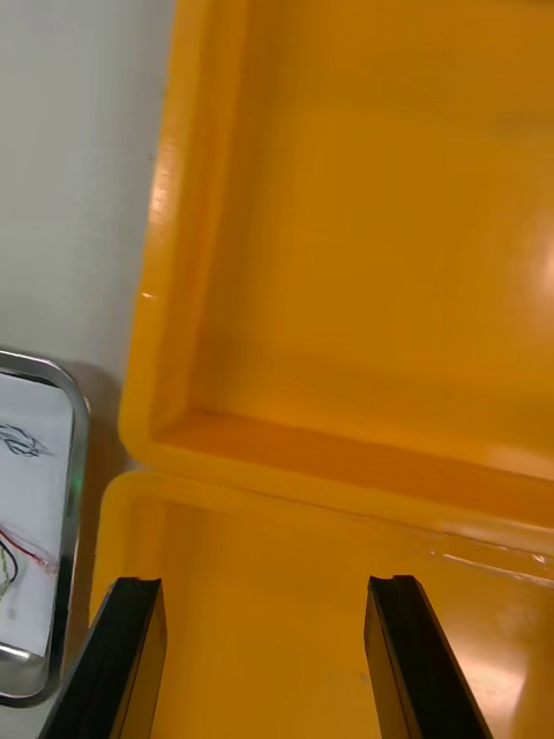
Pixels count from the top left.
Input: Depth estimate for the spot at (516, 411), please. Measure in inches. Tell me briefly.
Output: The spot at (516, 411) sits 11.1 in from the camera.
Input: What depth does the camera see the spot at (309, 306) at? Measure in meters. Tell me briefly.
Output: The estimated depth of the spot at (309, 306) from the camera is 0.287 m.
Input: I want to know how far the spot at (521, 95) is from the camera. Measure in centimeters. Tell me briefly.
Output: In this image, the depth of the spot at (521, 95) is roughly 25.6 cm.
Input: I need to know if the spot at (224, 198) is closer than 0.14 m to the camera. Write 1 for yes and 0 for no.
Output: 0
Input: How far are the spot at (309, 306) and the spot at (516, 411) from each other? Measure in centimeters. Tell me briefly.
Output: The estimated distance from the spot at (516, 411) to the spot at (309, 306) is 14.5 cm.
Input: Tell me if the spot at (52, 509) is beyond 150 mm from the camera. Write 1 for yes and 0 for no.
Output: 1
